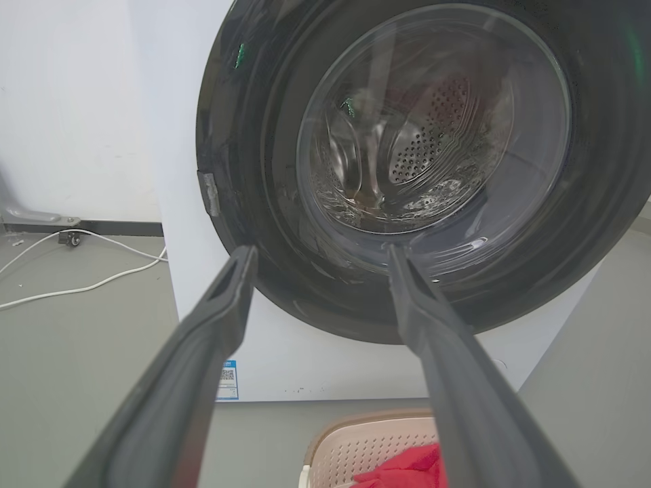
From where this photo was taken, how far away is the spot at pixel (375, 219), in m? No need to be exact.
It's about 0.46m away.
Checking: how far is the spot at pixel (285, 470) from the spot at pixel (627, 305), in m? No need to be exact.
Straight line: 1.04m.
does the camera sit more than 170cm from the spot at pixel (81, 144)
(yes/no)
No.
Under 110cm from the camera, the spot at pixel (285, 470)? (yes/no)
Yes.
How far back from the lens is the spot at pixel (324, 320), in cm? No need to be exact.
Depth: 45cm.
